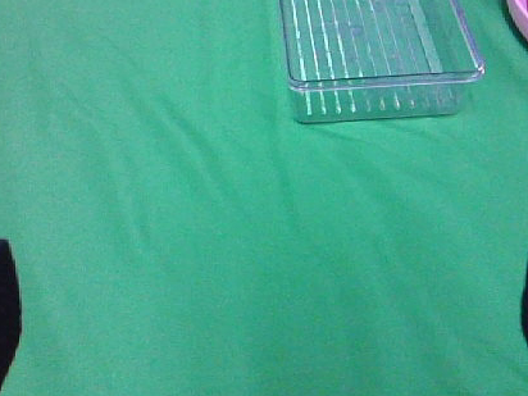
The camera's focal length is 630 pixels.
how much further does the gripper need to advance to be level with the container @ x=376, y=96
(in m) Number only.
0.332
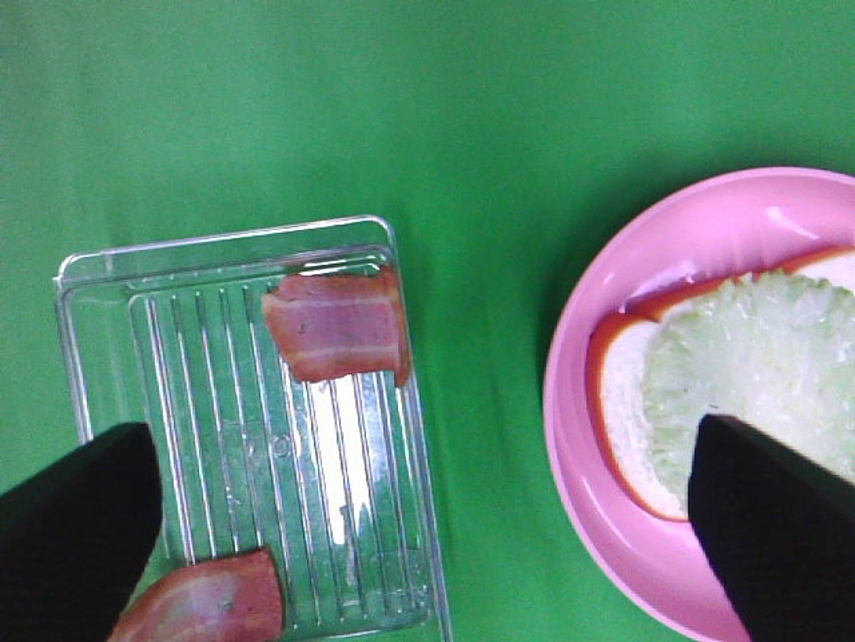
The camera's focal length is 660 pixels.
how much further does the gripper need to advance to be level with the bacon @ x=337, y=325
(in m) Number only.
0.176
